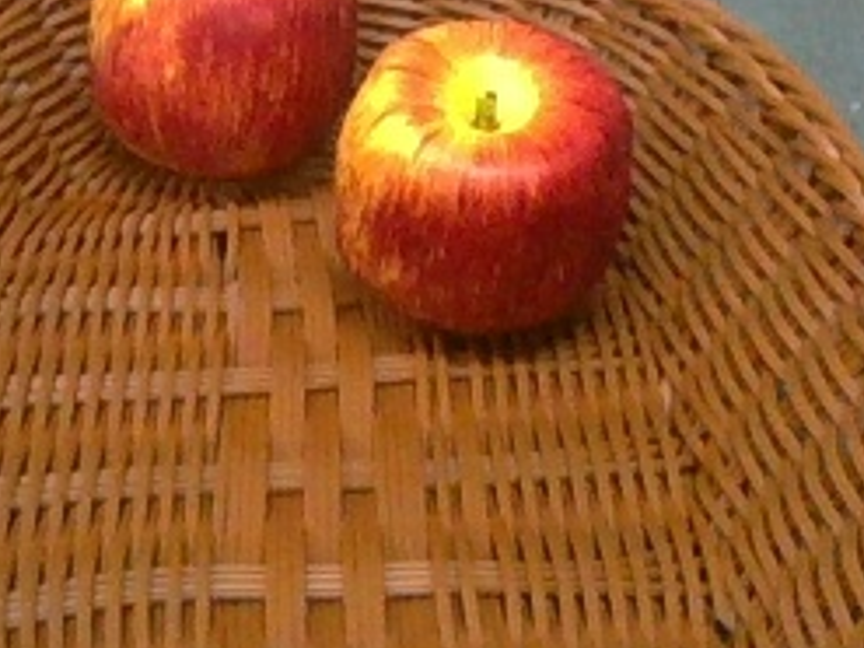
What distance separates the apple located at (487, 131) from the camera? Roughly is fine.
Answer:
12 inches
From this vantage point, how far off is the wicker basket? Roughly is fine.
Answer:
10 inches
